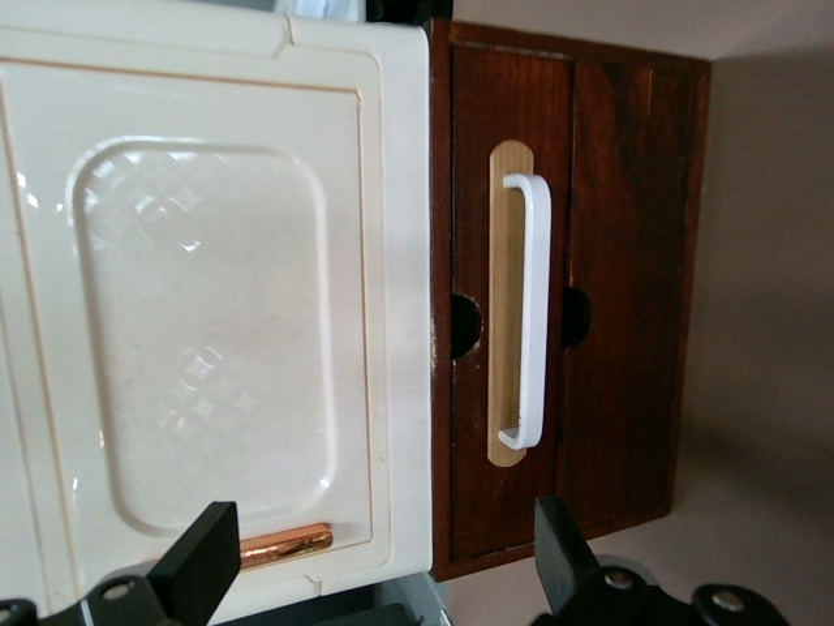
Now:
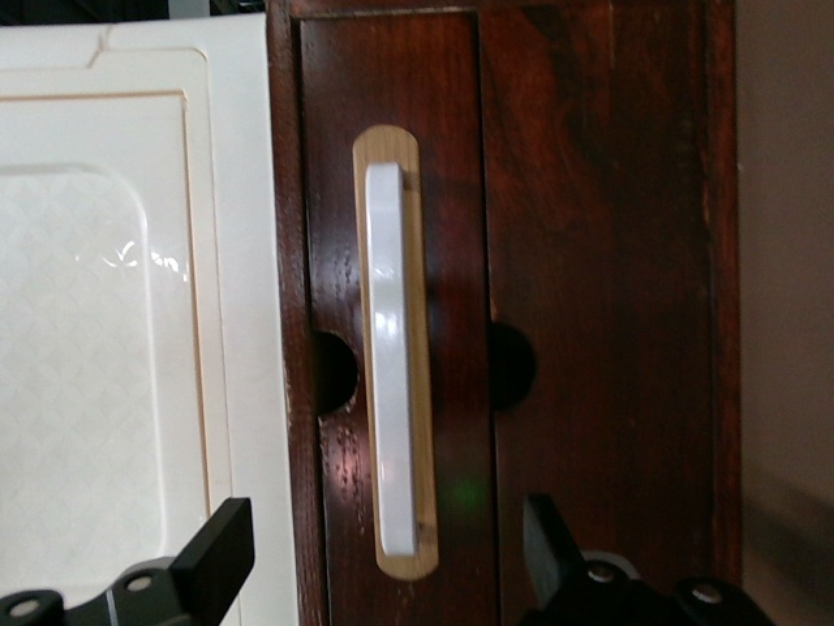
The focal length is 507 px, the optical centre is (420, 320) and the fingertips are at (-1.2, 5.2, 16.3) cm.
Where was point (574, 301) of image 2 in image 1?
[615, 273]
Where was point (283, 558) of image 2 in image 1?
[421, 466]
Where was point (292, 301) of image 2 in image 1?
[441, 272]
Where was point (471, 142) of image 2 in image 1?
[563, 159]
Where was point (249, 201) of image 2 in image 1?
[410, 192]
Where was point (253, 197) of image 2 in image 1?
[413, 189]
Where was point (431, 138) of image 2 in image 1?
[539, 153]
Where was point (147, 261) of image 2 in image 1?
[323, 239]
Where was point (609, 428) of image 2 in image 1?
[626, 355]
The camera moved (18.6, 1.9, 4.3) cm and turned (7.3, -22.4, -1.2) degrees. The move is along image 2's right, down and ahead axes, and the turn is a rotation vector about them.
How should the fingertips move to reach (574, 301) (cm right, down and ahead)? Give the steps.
Same point in image 1: (615, 273)
Lens distortion: small
Corrected for the turn = (615, 273) rotated by (-7.3, 22.4, 1.2) degrees = (899, 342)
Shift in x = 899 - 574 = 325 px
Pixels from centre = 899 - 420 = 479 px
Depth = (focal length · move right - pixels from centre · move ahead) / shift = (507 · 18.6 - 479 · 4.3) / 325 = (9430.2 - 2059.7) / 325 = 7370.5 / 325 = 22.7 cm
Right of the camera = (x - centre x) · depth / focal length = (574 - 420) · 22.7 / 507 = 6.9 cm
Down from the camera = (y - centre y) · depth / focal length = (301 - 320) · 22.7 / 507 = -0.9 cm
From the fingertips = (right, down, depth) - fingertips = (6.9, -0.9, 22.7) - (-1.2, 5.2, 16.3) = (8.1, -6.1, 6.4) cm
If I closed now, would that point be between the fingertips? no
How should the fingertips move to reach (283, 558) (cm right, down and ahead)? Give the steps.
Same point in image 1: (421, 466)
Lens distortion: small
Corrected for the turn = (421, 466) rotated by (-7.3, 22.4, 1.2) degrees = (631, 558)
Shift in x = 631 - 283 = 348 px
Pixels from centre = 631 - 420 = 211 px
Depth = (focal length · move right - pixels from centre · move ahead) / shift = (507 · 18.6 - 211 · 4.3) / 348 = (9430.2 - 907.3) / 348 = 8522.9 / 348 = 24.5 cm
Right of the camera = (x - centre x) · depth / focal length = (283 - 420) · 24.5 / 507 = -6.6 cm
Down from the camera = (y - centre y) · depth / focal length = (558 - 320) · 24.5 / 507 = 11.5 cm
From the fingertips = (right, down, depth) - fingertips = (-6.6, 11.5, 24.5) - (-1.2, 5.2, 16.3) = (-5.4, 6.3, 8.2) cm
If I closed now, would that point be between the fingertips? no
